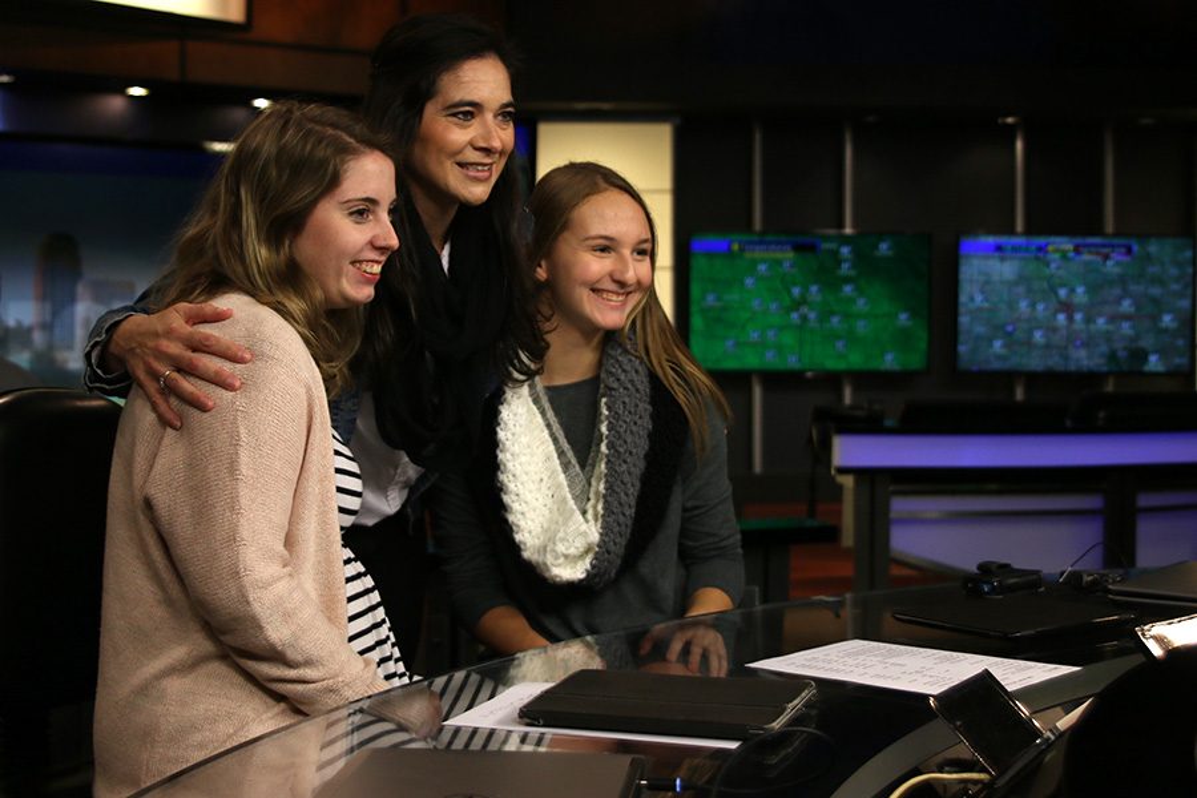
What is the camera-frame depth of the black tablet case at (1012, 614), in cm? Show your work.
Opposite edges: (892, 616), (1132, 616)
True span across the line of sight ≈ 28.7 cm
Span in pixels = 1132 − 892 = 240 px
Focal length ≈ 1330 px
Depth = focal length × true span / span in pixels = 1330 × 28.7 / 240 = 159.0 cm
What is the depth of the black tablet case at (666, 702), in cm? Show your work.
Opposite edges: (534, 696), (800, 711)
True span across the line of sight ≈ 22.2 cm
Span in pixels = √((800 − 534)² + (711 − 696)²) = 266 px
Depth = focal length × true span / span in pixels = 1330 × 22.2 / 266 = 111.0 cm
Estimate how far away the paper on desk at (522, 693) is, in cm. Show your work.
Opposite edges: (447, 719), (740, 742)
True span across the line of sight ≈ 25.1 cm
Span in pixels = √((740 − 447)² + (742 − 719)²) = 294 px
Depth = focal length × true span / span in pixels = 1330 × 25.1 / 294 = 113.5 cm
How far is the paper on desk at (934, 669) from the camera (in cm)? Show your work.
Opposite edges: (747, 664), (1079, 669)
True span across the line of sight ≈ 33.6 cm
Span in pixels = √((1079 − 747)² + (669 − 664)²) = 332 px
Depth = focal length × true span / span in pixels = 1330 × 33.6 / 332 = 134.6 cm
